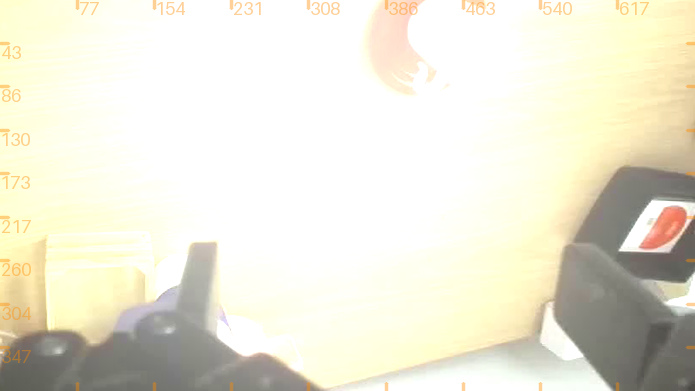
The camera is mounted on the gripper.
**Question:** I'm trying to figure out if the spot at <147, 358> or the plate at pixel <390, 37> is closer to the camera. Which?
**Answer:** spot at <147, 358>

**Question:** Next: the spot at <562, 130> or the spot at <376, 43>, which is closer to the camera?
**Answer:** spot at <376, 43>

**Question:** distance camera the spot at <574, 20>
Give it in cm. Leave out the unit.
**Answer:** 75.1

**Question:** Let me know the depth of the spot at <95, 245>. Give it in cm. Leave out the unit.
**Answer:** 68.3

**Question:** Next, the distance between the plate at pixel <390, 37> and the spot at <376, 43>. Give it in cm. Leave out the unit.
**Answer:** 1.5

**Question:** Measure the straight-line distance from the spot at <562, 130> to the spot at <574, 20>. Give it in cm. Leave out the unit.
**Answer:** 14.7

